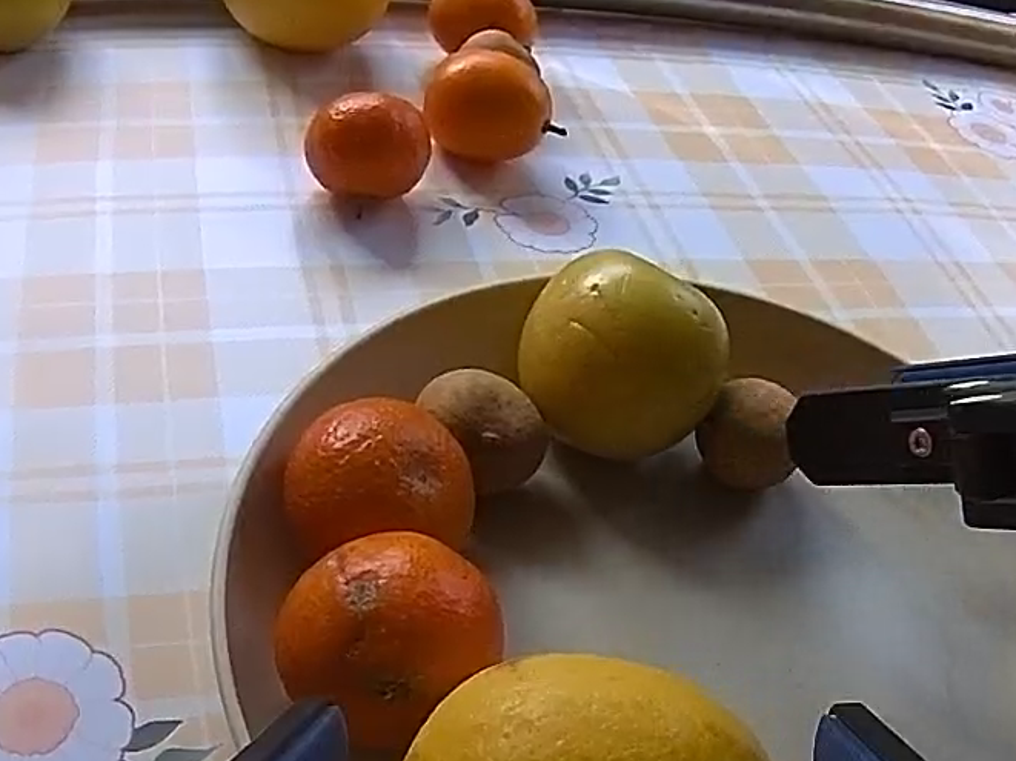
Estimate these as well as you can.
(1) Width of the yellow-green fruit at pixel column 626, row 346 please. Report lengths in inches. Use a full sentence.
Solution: The physical width of the yellow-green fruit at pixel column 626, row 346 comes out to 1.7 inches.
